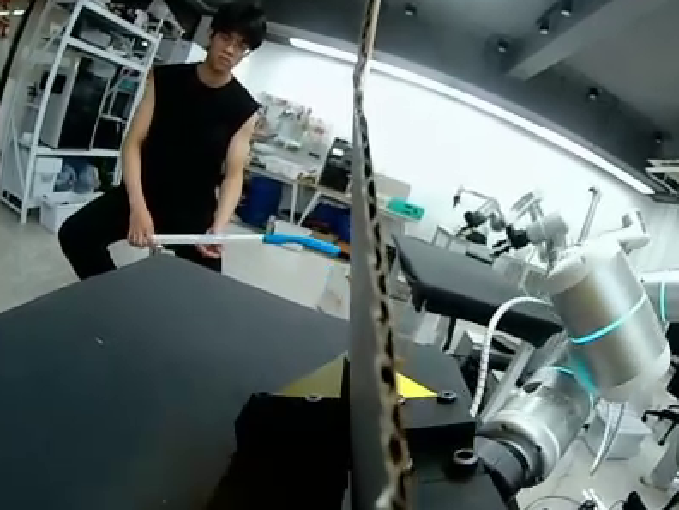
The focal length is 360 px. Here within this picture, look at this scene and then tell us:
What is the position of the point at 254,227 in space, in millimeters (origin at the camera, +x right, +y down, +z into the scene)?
(-1104, -349, 4612)

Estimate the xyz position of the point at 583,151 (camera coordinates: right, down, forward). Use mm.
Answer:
(3721, -1521, 4451)

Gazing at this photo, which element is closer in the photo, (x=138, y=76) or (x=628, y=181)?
(x=138, y=76)

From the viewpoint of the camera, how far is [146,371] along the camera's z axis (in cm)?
37.5

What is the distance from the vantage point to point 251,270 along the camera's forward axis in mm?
3145

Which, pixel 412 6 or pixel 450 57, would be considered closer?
pixel 412 6

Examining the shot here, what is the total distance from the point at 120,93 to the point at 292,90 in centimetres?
252.5

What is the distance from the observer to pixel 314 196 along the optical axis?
4.488 metres

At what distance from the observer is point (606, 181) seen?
4.667 metres

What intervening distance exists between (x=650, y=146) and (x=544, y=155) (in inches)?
78.98

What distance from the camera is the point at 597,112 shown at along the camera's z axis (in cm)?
399.2

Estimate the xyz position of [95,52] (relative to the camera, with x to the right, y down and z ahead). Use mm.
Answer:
(-1988, -1556, 2065)

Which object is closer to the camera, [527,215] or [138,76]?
[527,215]

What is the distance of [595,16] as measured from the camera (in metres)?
1.842

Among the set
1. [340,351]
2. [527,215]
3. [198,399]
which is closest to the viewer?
[198,399]

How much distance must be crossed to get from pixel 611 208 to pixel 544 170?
4.975 feet

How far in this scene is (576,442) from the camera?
1.699 metres

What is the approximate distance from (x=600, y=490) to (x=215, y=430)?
2.074 m

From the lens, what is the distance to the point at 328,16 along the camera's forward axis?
13.266ft

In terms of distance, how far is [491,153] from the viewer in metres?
4.705

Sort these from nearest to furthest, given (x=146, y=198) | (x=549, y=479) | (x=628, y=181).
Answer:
(x=146, y=198), (x=549, y=479), (x=628, y=181)

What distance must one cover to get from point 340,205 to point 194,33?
11.040ft

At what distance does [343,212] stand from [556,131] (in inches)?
126.33
